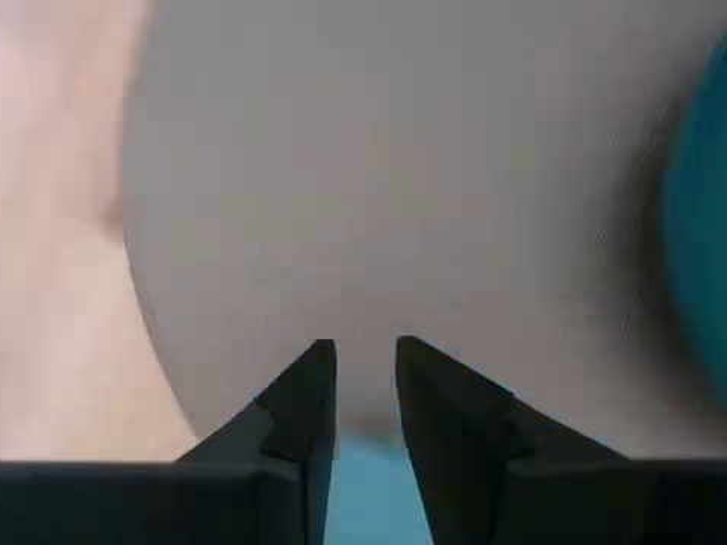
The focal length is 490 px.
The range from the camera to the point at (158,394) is 183mm.
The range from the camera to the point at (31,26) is 195mm.
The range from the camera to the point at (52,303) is 186mm.
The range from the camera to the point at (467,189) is 188mm.
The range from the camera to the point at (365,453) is 179mm.
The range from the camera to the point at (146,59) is 193mm.
